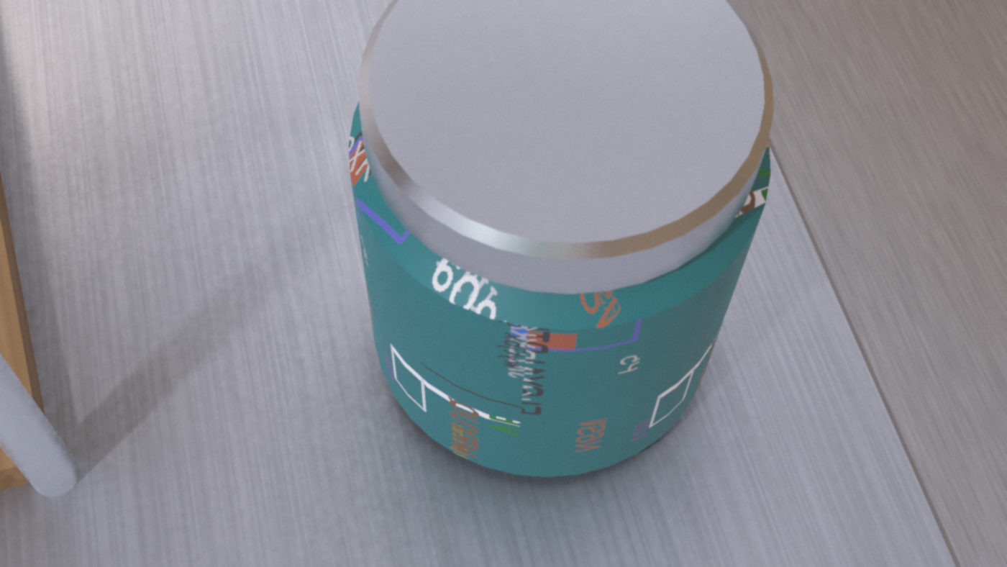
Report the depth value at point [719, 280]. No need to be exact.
23 centimeters

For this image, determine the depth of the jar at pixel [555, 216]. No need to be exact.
20 centimeters

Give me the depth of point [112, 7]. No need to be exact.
35 centimeters

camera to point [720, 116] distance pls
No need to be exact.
22 centimeters

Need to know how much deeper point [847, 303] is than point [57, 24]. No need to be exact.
99 centimeters

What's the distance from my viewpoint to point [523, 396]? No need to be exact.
24 centimeters

